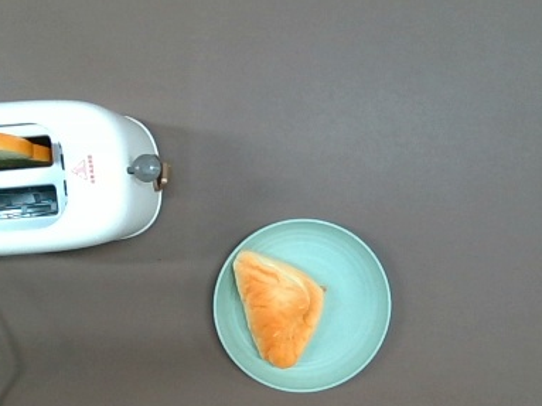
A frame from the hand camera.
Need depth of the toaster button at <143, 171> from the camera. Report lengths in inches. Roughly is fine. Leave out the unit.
19

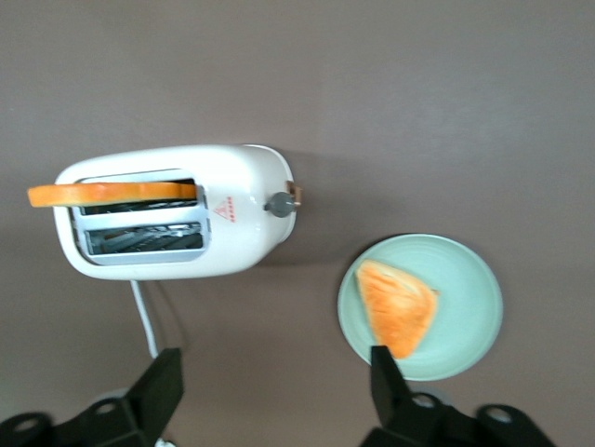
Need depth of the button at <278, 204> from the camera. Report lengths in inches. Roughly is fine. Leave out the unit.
13

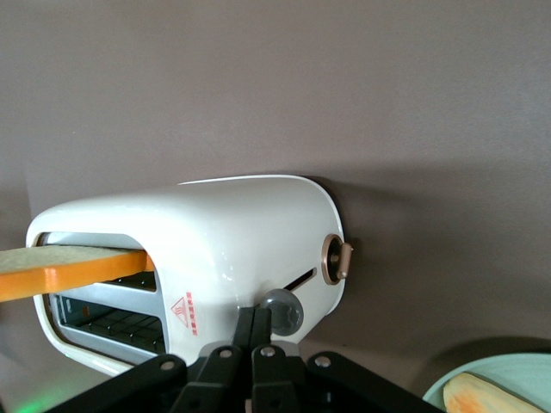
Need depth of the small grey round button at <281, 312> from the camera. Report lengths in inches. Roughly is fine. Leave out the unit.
7

